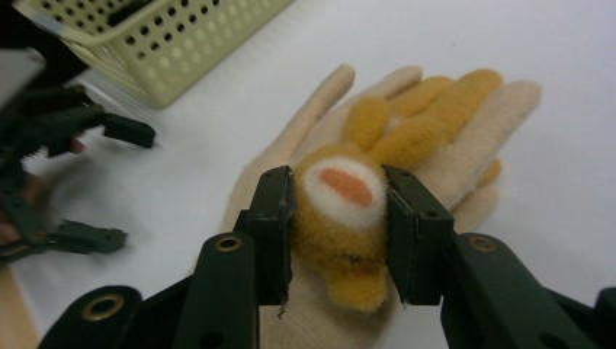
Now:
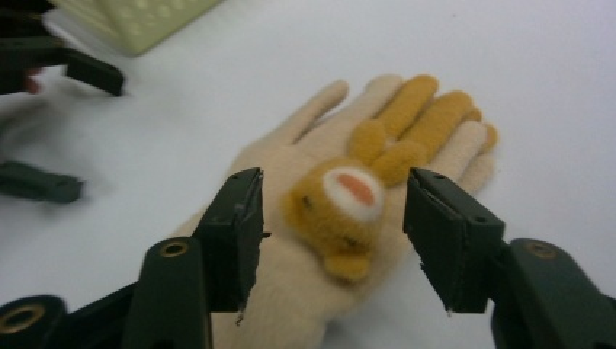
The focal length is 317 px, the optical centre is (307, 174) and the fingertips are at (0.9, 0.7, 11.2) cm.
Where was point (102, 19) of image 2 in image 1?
[132, 81]
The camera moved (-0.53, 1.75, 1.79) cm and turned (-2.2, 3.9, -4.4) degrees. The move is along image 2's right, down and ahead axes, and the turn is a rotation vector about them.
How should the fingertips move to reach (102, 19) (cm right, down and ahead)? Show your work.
Match in image 1: (132, 81)
Lens distortion: small
Without the rotation = (132, 81) rotated by (2.2, -3.9, 4.4) degrees = (109, 49)
Disparity in y = 49 - 19 = 30 px
Pixels from centre = 49 - 174 = -125 px
Depth = (focal length * move down - pixels from centre * move ahead) / disparity = (317 * 1.75 - (-125) * 1.79) / 30 = (554.75 - (-223.75)) / 30 = 778.5 / 30 = 25.9 cm
Right of the camera: about -16.9 cm
Down from the camera: about -12.8 cm
From the fingertips = (right, down, depth) - fingertips = (-16.9, -12.8, 25.9) - (0.9, 0.7, 11.2) = (-17.8, -13.5, 14.7) cm
Would the fingertips close on that exact spot? no
